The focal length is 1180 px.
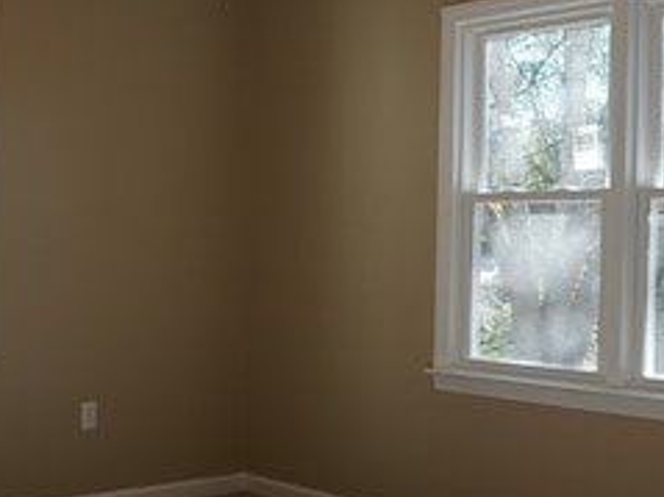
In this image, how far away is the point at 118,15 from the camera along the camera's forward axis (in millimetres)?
5210

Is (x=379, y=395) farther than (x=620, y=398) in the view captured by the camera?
Yes

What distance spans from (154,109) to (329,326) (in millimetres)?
1268

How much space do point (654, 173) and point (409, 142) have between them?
1.11 meters

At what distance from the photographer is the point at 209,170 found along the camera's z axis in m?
5.58

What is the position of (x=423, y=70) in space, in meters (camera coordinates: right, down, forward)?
(0.37, -0.73, 4.93)

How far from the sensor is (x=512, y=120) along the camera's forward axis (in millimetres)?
4699

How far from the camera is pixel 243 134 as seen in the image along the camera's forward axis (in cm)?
570

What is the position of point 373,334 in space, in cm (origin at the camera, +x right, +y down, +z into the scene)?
(18, 37, 513)

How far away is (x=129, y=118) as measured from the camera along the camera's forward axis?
5261 millimetres

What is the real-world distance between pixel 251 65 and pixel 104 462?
2010mm

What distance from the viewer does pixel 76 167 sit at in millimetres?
5073

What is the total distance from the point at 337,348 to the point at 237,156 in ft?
3.57

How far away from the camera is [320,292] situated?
5369 millimetres

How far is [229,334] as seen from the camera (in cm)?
567

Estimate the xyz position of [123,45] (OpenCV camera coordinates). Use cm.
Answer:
(-93, -90, 524)

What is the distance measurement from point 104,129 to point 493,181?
172 cm

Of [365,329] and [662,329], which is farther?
[365,329]

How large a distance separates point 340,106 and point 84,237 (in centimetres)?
127

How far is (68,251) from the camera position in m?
5.06
